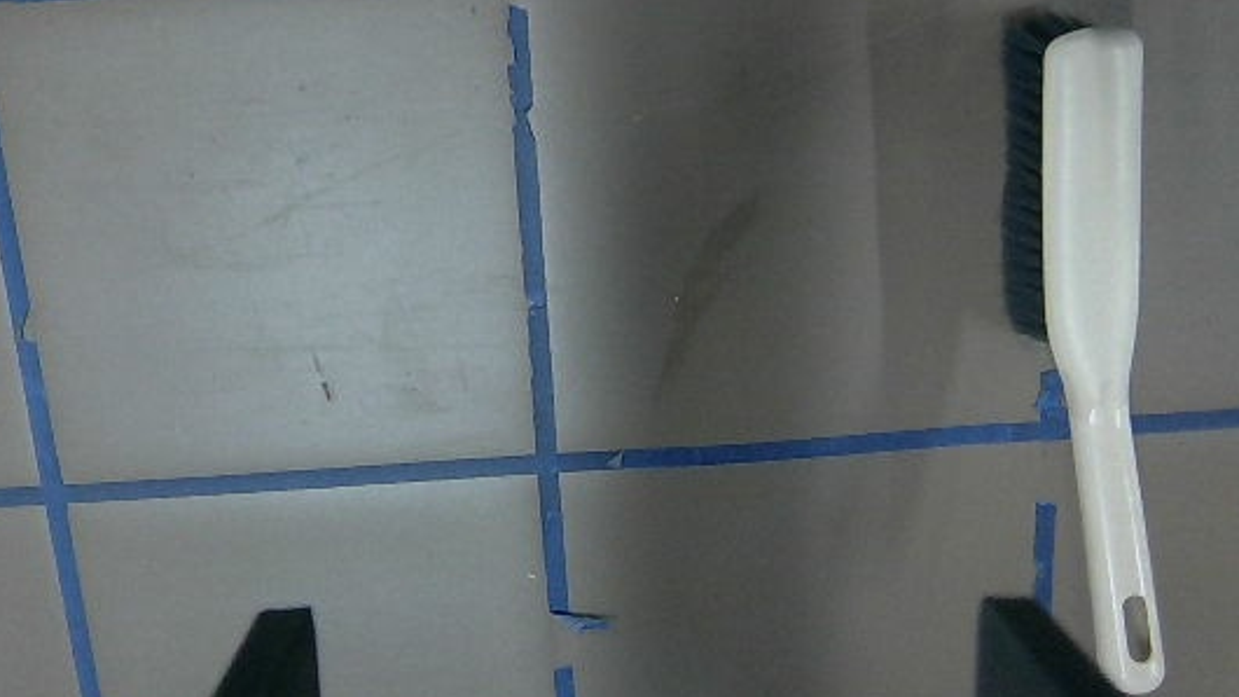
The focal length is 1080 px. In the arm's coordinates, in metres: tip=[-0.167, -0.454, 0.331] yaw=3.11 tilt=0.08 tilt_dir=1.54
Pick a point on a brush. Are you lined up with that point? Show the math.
Brush: pixel (1071, 204)
Where the gripper would land: (587, 230)
Gap right in the image: about 0.194 m
Gap up in the image: about 0.016 m
Image right, in the arm's axes = (cos(yaw), sin(yaw)) = (cos(3.11), sin(3.11)) = (-1.000, 0.032)
Image up, in the arm's axes = (-sin(yaw), cos(yaw)) = (-0.032, -1.000)
Move = gap right * image right + gap up * image up = 0.194 * (-1.000, 0.032) + 0.016 * (-0.032, -1.000) = (-0.195, -0.010) m
Target = tip + move = (-0.167, -0.454) + (-0.195, -0.010) = (-0.362, -0.464) m
Length of the move = sqrt((-0.195)^2 + (-0.010)^2) = 0.195 m
Lined up (within 0.02 m)? 0.195 >= 0.02, so no
